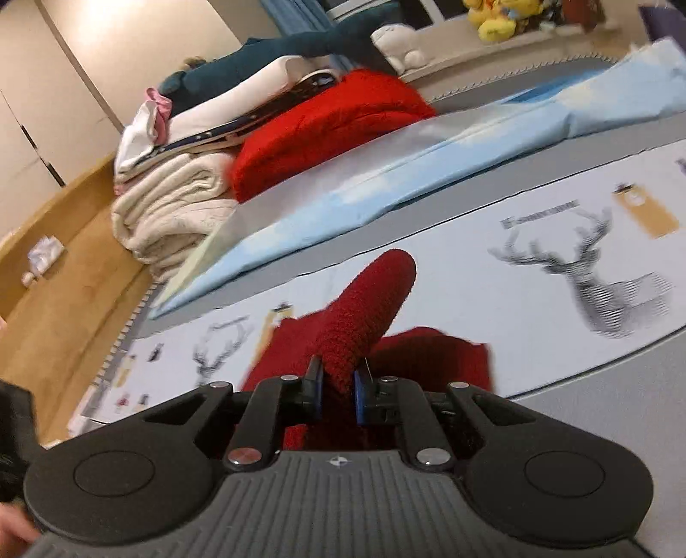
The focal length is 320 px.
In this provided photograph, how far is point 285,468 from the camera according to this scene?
5.4 centimetres

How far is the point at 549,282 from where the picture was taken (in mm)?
318

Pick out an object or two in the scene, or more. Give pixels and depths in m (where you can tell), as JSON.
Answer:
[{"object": "red garment", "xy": [365, 309]}, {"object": "bright red blanket", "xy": [325, 128], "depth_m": 0.687}, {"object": "light blue sheet", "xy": [428, 171], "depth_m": 0.625}, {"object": "wooden floor", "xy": [64, 279], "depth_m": 0.862}]

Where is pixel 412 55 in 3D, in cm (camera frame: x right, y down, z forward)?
(28.1, -89.5, 98.1)

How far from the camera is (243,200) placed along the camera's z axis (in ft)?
2.775

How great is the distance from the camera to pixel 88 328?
913mm

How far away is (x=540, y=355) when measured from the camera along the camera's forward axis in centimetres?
27.1

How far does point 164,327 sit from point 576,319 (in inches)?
38.20

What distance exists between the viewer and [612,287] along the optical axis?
0.854 feet

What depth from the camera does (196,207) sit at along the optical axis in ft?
2.983

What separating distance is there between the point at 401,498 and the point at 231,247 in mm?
888

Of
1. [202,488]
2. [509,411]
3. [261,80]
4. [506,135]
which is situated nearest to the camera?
[202,488]

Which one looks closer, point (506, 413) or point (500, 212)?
point (506, 413)

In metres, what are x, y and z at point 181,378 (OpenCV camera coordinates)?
(-0.333, 0.191, 0.603)

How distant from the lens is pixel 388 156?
0.718 metres

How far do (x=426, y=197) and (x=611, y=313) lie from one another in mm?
418

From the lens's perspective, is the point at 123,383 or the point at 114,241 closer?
the point at 123,383

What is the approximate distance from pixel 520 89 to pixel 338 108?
1.930 feet
